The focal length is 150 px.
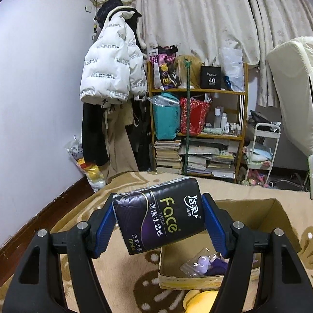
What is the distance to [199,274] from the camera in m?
0.20

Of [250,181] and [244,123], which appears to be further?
[250,181]

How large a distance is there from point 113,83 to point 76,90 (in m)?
0.55

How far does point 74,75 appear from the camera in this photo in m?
0.94

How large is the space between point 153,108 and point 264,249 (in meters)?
1.03

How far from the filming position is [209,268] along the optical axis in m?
0.21

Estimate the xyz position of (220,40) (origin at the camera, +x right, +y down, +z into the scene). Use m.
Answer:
(0.482, -0.892, 0.800)

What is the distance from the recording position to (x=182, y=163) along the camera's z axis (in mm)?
1146

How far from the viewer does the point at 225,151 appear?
42.63 inches

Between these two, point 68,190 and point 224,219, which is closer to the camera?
point 224,219

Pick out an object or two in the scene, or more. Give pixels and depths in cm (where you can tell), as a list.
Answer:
- yellow plush toy [200, 299]
- open brown cardboard box [280, 214]: 20.9 cm

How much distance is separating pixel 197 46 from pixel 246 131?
77.6 centimetres

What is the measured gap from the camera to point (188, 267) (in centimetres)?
22.2

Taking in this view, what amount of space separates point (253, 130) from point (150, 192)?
93.0cm

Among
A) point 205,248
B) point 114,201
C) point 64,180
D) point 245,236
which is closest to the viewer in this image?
point 245,236

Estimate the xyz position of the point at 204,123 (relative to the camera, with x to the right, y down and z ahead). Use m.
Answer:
(0.378, -0.261, 1.108)

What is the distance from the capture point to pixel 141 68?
83.8 cm

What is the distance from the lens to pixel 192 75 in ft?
2.95
